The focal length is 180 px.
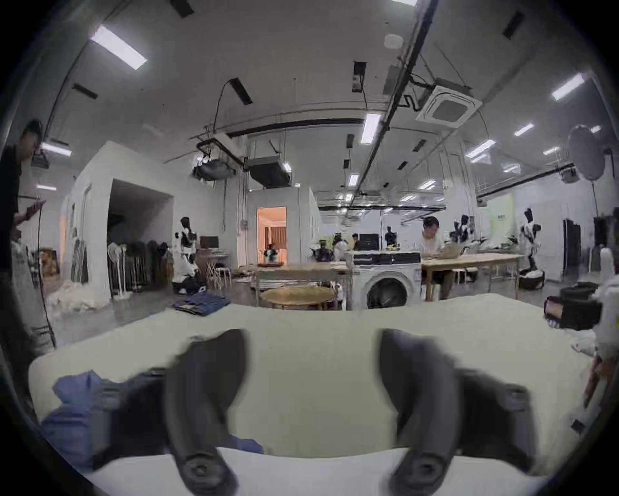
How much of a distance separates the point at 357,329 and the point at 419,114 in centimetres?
376.9

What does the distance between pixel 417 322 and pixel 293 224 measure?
19.599 ft

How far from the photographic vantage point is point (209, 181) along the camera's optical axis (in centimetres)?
565.1

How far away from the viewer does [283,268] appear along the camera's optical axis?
5.096 ft

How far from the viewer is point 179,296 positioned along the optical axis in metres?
2.901

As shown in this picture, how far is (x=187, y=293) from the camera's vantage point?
2951mm

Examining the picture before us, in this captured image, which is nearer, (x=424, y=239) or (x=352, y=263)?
(x=352, y=263)

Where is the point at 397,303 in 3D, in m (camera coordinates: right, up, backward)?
(0.736, -0.461, -1.384)

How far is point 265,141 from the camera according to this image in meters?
6.234

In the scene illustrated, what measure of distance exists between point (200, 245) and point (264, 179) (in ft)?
9.420

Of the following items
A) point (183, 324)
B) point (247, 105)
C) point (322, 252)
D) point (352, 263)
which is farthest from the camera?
point (247, 105)

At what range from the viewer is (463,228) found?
129.55 inches

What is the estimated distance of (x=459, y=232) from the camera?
11.426 feet

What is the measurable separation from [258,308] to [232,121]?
5.848m

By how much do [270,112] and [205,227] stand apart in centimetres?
395.5

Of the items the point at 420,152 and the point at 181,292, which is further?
the point at 420,152

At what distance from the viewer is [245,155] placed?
5547 mm

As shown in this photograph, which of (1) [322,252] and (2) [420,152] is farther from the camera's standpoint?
(2) [420,152]

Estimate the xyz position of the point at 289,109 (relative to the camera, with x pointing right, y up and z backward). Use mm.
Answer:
(-555, 3763, -4054)

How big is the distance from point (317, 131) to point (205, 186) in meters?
4.399

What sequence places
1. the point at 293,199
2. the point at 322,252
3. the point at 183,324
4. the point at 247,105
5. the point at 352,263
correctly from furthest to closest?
the point at 293,199 → the point at 247,105 → the point at 322,252 → the point at 352,263 → the point at 183,324

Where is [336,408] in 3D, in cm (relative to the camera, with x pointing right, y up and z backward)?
(5.4, -32.4, -28.0)

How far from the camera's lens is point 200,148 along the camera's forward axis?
4.045 metres
